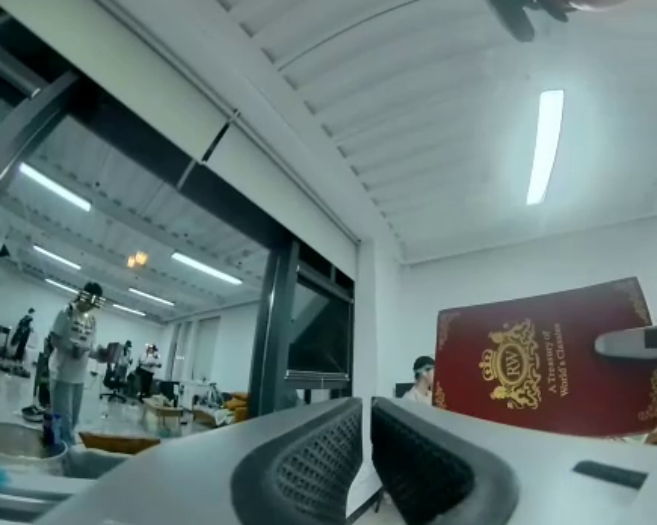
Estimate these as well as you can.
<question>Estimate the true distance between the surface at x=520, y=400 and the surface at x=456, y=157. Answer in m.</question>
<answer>About 2.28 metres apart.</answer>
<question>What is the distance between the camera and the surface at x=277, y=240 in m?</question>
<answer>About 1.88 metres.</answer>
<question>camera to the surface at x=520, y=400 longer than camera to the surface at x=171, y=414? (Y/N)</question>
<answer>N</answer>
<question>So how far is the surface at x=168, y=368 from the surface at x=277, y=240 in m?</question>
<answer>About 5.64 metres.</answer>
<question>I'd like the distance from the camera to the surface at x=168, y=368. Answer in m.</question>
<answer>The depth is 5.01 metres.</answer>
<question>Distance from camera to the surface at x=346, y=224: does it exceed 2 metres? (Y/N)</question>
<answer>Y</answer>
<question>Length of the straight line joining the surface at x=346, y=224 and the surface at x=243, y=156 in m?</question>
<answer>Best guess: 1.25 metres.</answer>
